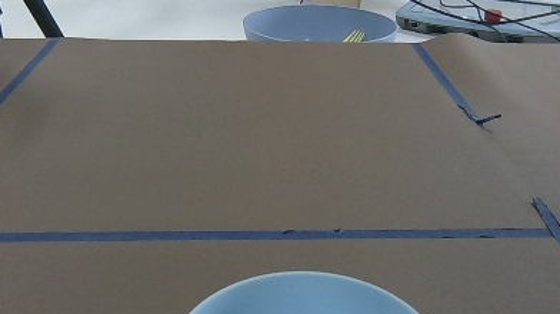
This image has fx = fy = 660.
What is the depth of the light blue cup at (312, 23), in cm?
85.5
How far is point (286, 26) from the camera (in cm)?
89.8
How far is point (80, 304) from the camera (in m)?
0.334
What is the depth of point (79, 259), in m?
0.368
